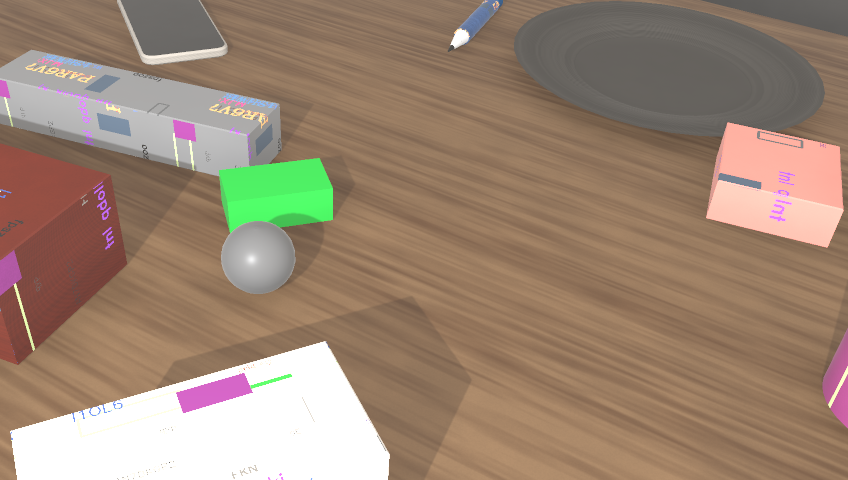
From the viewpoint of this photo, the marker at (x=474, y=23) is 76.0 centimetres away.
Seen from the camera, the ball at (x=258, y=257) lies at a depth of 44.8 centimetres.
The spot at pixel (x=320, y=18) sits 78.1 centimetres from the camera.
